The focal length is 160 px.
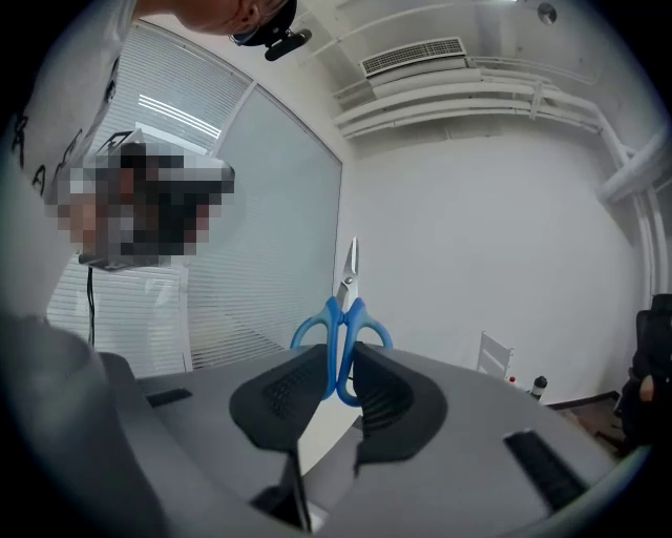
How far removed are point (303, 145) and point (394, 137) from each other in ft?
3.756

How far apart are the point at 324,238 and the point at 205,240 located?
885mm

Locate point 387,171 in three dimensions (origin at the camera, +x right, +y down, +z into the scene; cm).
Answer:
(52.3, -99.7, 146.7)

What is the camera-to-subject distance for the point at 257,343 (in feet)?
2.676

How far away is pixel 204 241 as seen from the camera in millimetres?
580

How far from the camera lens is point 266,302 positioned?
86.8 cm

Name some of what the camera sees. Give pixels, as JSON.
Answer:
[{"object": "scissors", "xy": [343, 322]}]

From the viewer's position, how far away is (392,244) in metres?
1.363

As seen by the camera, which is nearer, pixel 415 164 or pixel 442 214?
pixel 442 214

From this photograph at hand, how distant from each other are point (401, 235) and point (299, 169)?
983 millimetres

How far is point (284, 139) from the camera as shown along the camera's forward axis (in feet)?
2.839

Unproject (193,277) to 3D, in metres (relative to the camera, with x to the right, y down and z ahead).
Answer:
(-0.616, 0.044, 0.544)

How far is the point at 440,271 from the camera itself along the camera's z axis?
1117 millimetres

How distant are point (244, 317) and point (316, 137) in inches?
56.30

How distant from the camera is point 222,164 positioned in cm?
12.4

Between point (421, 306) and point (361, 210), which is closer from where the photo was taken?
point (421, 306)

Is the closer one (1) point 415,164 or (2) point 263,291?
(2) point 263,291

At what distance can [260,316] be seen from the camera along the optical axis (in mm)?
836
